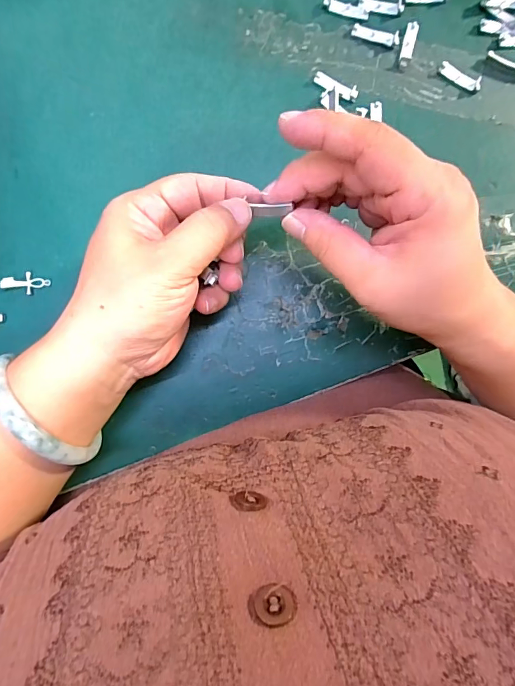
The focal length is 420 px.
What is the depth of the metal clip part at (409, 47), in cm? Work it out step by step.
Opposite edges: (413, 21), (402, 68)
Physical size ≈ 3.1 cm
Size in pixels = sqrt((413 - 402)^2 + (68 - 21)^2) = 48 px
Distance = focal length * physical size / size in pixels = 420 * 3.1 / 48 = 27.1 cm
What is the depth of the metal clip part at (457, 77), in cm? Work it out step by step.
Opposite edges: (438, 68), (480, 87)
Physical size ≈ 3.0 cm
Size in pixels = sqrt((480 - 438)^2 + (87 - 68)^2) = 46 px
Distance = focal length * physical size / size in pixels = 420 * 3.0 / 46 = 27.4 cm
